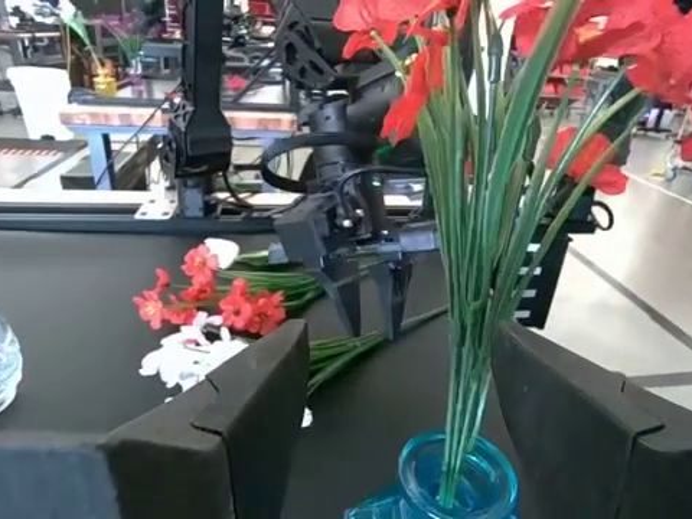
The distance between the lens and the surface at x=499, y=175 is 137 millimeters.
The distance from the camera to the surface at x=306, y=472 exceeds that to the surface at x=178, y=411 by 272 millimeters.
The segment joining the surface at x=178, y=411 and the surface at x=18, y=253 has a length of 673 millimeters.
